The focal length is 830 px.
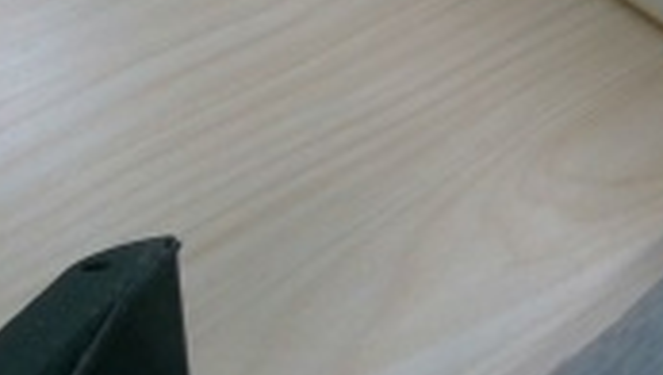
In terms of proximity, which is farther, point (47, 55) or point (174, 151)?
point (47, 55)

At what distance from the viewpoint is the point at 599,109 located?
25.3 cm

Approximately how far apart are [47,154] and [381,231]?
0.099 meters

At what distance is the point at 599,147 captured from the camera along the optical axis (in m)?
0.243

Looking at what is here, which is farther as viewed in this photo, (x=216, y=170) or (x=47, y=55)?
(x=47, y=55)

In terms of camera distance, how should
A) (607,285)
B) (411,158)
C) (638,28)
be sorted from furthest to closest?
(638,28)
(411,158)
(607,285)

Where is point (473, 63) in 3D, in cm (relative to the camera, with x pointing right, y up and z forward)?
(4.6, 4.0, 26.6)

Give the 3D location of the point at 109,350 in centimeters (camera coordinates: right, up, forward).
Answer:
(-2.0, -1.5, 8.0)

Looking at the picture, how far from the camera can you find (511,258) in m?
0.220

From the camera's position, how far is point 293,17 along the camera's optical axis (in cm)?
28.3

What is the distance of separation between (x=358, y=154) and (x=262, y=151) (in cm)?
2.8

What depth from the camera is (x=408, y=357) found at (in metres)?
0.203

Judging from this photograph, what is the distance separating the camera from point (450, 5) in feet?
0.932

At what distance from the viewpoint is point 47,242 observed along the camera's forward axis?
0.230m

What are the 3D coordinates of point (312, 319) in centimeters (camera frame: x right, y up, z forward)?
(-0.4, -3.3, 21.1)

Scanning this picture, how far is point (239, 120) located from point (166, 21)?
5.3 centimetres

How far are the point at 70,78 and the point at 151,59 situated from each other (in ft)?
0.081

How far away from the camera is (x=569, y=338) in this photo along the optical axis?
0.204 m

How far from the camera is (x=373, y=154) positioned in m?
0.244

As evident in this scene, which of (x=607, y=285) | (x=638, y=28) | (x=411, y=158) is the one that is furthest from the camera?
(x=638, y=28)

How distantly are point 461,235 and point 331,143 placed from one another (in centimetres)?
4.9

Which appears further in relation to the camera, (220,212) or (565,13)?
(565,13)

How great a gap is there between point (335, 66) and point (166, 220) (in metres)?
0.075
